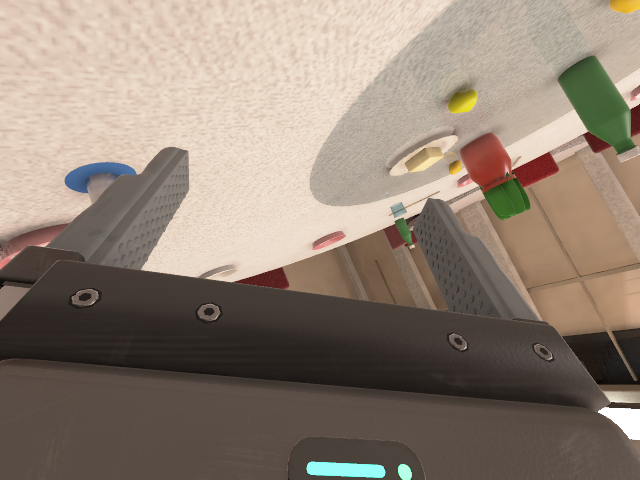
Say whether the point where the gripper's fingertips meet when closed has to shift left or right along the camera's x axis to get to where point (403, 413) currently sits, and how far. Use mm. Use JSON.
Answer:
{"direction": "right", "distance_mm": 17}

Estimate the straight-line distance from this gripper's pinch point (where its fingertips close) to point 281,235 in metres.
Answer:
0.91

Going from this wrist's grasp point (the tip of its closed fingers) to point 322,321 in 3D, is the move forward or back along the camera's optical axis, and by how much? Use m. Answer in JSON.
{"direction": "back", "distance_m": 0.088}

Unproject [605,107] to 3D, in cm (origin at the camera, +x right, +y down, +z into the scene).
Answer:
(56.1, -26.0, 62.6)

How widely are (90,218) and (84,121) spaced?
0.894ft

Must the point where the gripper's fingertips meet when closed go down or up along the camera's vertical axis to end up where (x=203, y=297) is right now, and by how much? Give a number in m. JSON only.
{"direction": "down", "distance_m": 0.033}

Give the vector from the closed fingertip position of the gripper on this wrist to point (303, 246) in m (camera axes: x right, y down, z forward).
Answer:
(-0.071, 0.052, 1.295)

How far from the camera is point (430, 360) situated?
0.201 feet

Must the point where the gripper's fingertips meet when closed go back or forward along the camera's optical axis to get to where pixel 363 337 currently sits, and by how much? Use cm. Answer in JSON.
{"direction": "back", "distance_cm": 8.9}

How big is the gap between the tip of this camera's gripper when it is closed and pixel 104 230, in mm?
87

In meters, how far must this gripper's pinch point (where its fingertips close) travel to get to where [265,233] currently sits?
0.81

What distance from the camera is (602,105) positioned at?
0.63m

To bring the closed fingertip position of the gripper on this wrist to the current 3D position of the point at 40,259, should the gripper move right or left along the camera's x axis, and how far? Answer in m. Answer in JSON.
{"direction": "left", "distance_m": 0.058}

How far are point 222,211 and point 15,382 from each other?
62.1 cm

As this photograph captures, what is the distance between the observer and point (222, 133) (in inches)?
15.47

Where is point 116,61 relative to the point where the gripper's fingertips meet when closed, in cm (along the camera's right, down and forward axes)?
(-15.5, -11.8, 9.8)

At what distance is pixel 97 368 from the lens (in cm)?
4.7

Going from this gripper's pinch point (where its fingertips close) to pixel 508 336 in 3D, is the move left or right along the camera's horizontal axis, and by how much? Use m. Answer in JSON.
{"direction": "right", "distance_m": 0.046}

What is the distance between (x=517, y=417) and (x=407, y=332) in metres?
0.02

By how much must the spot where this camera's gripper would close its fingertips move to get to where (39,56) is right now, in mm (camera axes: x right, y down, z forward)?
(-192, -106, 71)
